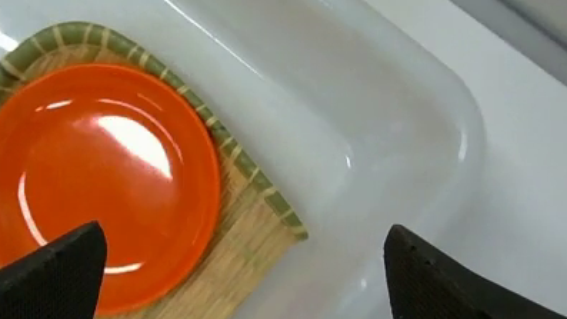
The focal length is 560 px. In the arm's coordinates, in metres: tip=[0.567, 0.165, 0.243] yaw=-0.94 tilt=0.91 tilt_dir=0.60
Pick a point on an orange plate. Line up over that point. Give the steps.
Orange plate: pixel (96, 179)
Going straight down, the gripper lands at: (248, 205)
Offset right in the image ~ -0.093 m
Offset up in the image ~ 0.016 m
Image right, in the arm's axes = (cos(yaw), sin(yaw)) = (cos(-0.94), sin(-0.94)) = (0.590, -0.808)
Image up, in the arm's axes = (-sin(yaw), cos(yaw)) = (0.808, 0.590)
Move = offset right * image right + offset up * image up = -0.093 * (0.590, -0.808) + 0.016 * (0.808, 0.590) = (-0.042, 0.085) m
Goal = tip + move = (0.567, 0.165) + (-0.042, 0.085) = (0.525, 0.250) m
Length of the move = sqrt((-0.042)**2 + 0.085**2) = 0.095 m
Lined up before the move (within 0.02 m)? 0.095 >= 0.02, so no
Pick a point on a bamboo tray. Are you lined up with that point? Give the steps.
Bamboo tray: pixel (239, 253)
Going straight down, the gripper lands at: (248, 205)
Offset right in the image ~ -0.005 m
Offset up in the image ~ -0.029 m
Image right, in the arm's axes = (cos(yaw), sin(yaw)) = (cos(-0.94), sin(-0.94)) = (0.590, -0.808)
Image up, in the arm's axes = (-sin(yaw), cos(yaw)) = (0.808, 0.590)
Move = offset right * image right + offset up * image up = -0.005 * (0.590, -0.808) + (-0.029) * (0.808, 0.590) = (-0.026, -0.013) m
Goal = tip + move = (0.567, 0.165) + (-0.026, -0.013) = (0.541, 0.152) m
Length of the move = sqrt((-0.026)**2 + (-0.013)**2) = 0.029 m
Lined up (within 0.02 m)? 0.029 >= 0.02, so no
